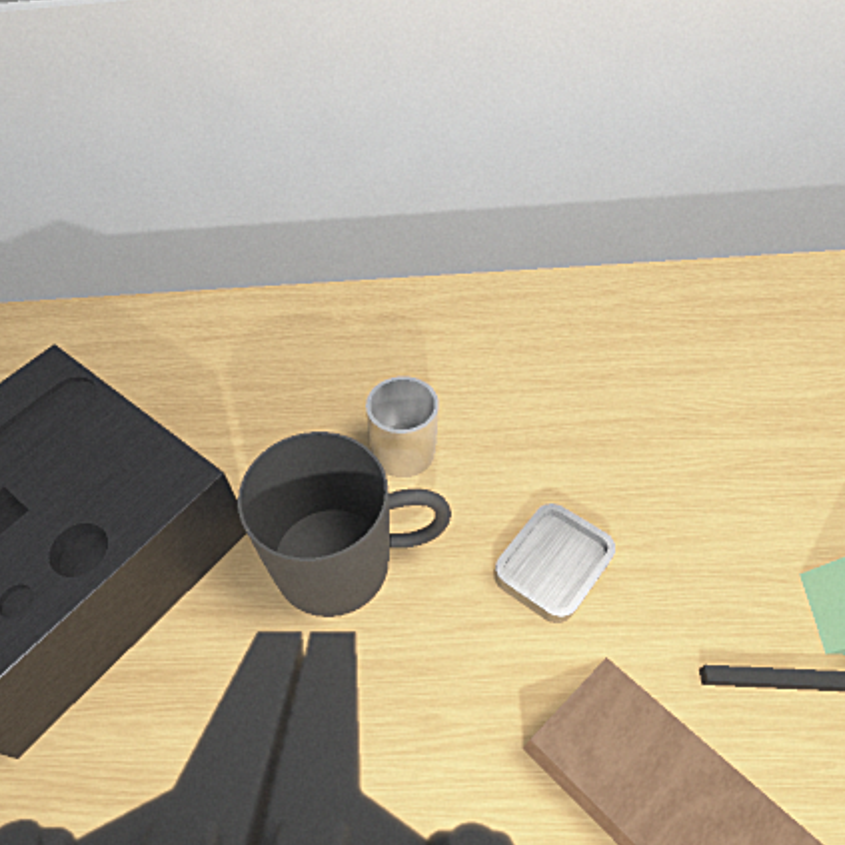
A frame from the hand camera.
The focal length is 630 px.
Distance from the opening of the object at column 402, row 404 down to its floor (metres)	0.05
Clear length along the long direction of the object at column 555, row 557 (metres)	0.06
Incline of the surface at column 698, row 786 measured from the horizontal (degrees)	20
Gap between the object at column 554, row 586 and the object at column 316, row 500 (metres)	0.04
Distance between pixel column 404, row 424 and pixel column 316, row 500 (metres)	0.10
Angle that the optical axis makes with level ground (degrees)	52
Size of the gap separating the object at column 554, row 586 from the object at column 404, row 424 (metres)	0.08
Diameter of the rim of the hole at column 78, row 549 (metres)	0.03
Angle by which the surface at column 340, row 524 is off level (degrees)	0
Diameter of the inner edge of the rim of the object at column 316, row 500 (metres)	0.08
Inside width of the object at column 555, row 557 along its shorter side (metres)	0.05
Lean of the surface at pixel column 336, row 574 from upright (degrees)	1
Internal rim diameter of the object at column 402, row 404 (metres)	0.04
